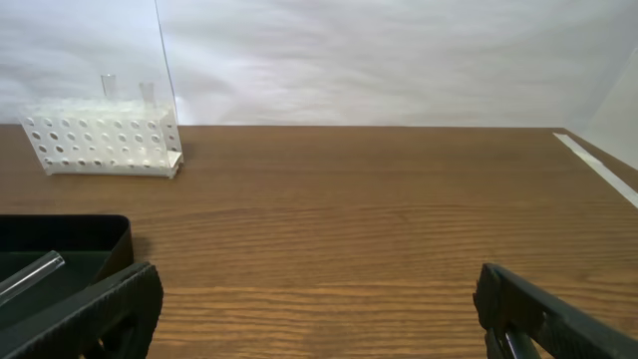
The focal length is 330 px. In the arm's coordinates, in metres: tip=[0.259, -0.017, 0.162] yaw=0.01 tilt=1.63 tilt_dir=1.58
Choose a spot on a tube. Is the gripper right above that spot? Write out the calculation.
Tube: pixel (29, 274)
Going straight down, the gripper lands: below the picture
Error right in the picture ≈ -0.272 m
Error up in the picture ≈ 0.126 m
Picture right, in the arm's axes = (cos(yaw), sin(yaw)) = (cos(0.01), sin(0.01)) = (1.000, 0.010)
Picture up, in the arm's axes = (-sin(yaw), cos(yaw)) = (-0.010, 1.000)
Move = error right * picture right + error up * picture up = -0.272 * (1.000, 0.010) + 0.126 * (-0.010, 1.000) = (-0.273, 0.123) m
Goal = tip + move = (0.259, -0.017) + (-0.273, 0.123) = (-0.014, 0.106) m
Distance to move = sqrt((-0.273)^2 + 0.123^2) = 0.299 m
Lined up (within 0.02 m)? 0.299 >= 0.02, so no
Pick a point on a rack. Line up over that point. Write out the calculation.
Rack: pixel (103, 145)
Going straight down, the gripper lands: below the picture
Error right in the picture ≈ -0.305 m
Error up in the picture ≈ 0.307 m
Picture right, in the arm's axes = (cos(yaw), sin(yaw)) = (cos(0.01), sin(0.01)) = (1.000, 0.010)
Picture up, in the arm's axes = (-sin(yaw), cos(yaw)) = (-0.010, 1.000)
Move = error right * picture right + error up * picture up = -0.305 * (1.000, 0.010) + 0.307 * (-0.010, 1.000) = (-0.308, 0.304) m
Goal = tip + move = (0.259, -0.017) + (-0.308, 0.304) = (-0.049, 0.287) m
Distance to move = sqrt((-0.308)^2 + 0.304^2) = 0.433 m
Lined up before moving (within 0.02 m)? 0.433 >= 0.02, so no
